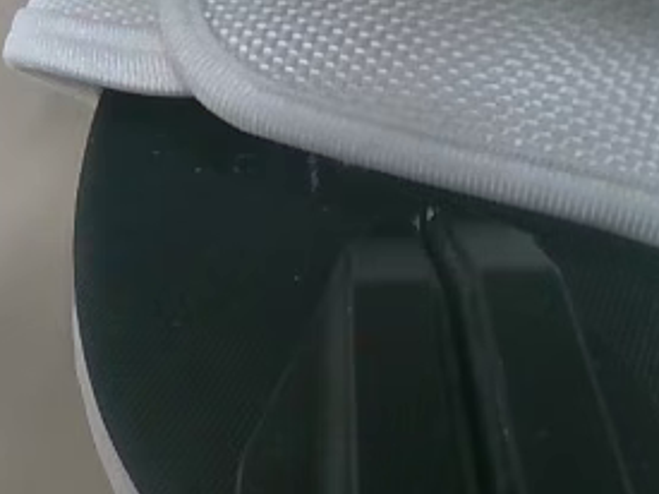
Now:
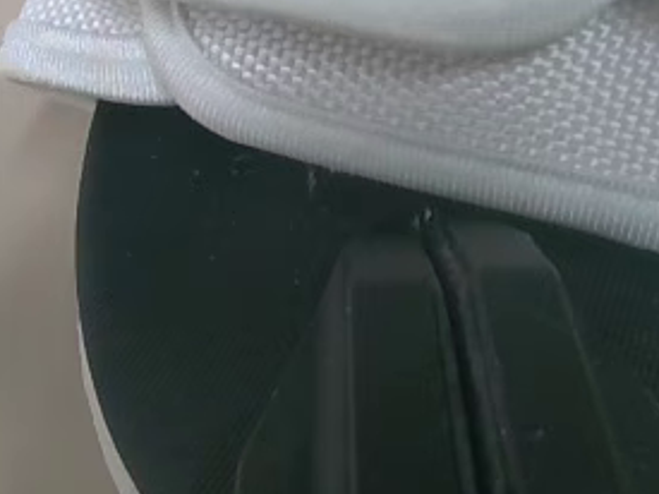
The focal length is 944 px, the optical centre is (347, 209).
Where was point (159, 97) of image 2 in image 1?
[171, 86]
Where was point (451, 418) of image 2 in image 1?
on the gripper
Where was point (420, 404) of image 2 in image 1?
on the gripper
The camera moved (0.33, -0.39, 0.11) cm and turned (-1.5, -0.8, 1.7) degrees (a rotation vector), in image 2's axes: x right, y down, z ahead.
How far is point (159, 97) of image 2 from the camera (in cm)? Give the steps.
Match in image 1: (171, 86)
Lens distortion: small
Without the rotation = (171, 86) rotated by (1.5, 0.8, -1.7) degrees = (180, 66)
Parallax in y = 66 - 97 = -31 px
Pixels from centre = 66 - 209 = -143 px
Depth = (focal length * move down - pixels from centre * move ahead) / parallax = (944 * (-0.39) - (-143) * 0.11) / (-31) = (-368.16 - (-15.73)) / (-31) = -352.43 / (-31) = 11.4 cm
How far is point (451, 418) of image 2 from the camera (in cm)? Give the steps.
Match in image 1: it moves with the camera, so can't triangulate
Estimated depth ≈ 6.1 cm
